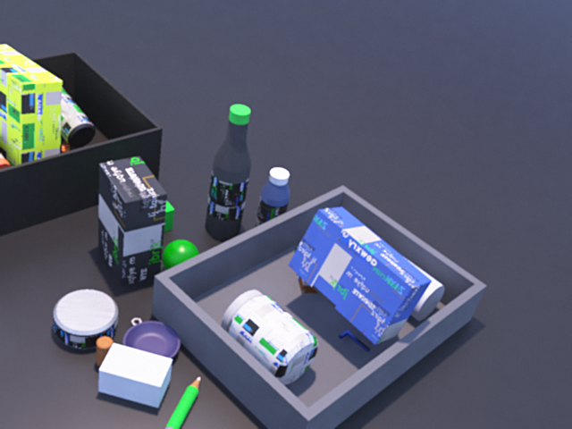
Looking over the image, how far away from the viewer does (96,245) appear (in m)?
1.147

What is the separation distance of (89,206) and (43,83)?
0.712 feet

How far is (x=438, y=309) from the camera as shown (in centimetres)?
116.0

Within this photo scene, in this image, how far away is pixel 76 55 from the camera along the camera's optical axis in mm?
1372

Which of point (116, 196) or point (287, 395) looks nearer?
point (287, 395)

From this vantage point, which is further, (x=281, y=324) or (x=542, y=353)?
(x=542, y=353)

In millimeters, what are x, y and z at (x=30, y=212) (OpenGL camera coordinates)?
(-398, 3, -1138)

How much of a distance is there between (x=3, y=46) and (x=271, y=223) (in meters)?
0.561

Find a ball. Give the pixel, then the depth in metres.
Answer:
(178, 253), 1.088 metres

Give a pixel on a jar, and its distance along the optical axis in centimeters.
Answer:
[270,335], 95.5 centimeters

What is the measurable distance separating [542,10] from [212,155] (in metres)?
1.492

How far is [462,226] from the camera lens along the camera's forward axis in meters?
1.354

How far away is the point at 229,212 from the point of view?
3.856 feet

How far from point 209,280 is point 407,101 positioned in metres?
0.822

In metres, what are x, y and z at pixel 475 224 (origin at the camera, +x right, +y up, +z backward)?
(0.356, -0.019, -1.366)

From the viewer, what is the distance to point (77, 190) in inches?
46.30

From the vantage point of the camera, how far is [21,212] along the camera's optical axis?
112.7 cm

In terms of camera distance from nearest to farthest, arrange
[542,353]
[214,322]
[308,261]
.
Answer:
[214,322] → [308,261] → [542,353]

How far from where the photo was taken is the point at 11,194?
1.094 m
